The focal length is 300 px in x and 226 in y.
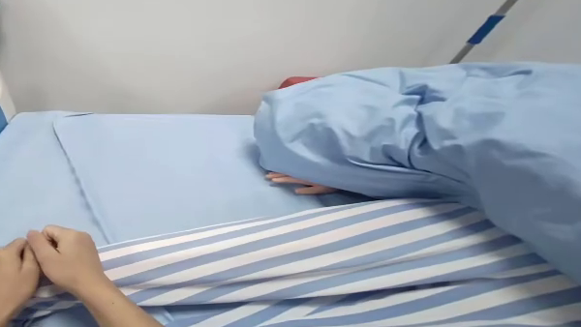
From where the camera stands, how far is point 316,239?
473mm

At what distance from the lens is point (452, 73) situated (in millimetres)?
665

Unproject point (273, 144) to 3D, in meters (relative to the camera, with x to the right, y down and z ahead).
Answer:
(-0.033, -0.052, 0.683)

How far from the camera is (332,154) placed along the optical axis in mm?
615

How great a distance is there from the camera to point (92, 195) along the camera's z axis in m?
0.488

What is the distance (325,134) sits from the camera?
1.964ft

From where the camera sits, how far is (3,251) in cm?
23.3

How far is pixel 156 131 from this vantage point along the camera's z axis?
75.7 cm

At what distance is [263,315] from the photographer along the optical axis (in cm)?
42.2

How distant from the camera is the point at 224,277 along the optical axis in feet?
1.300
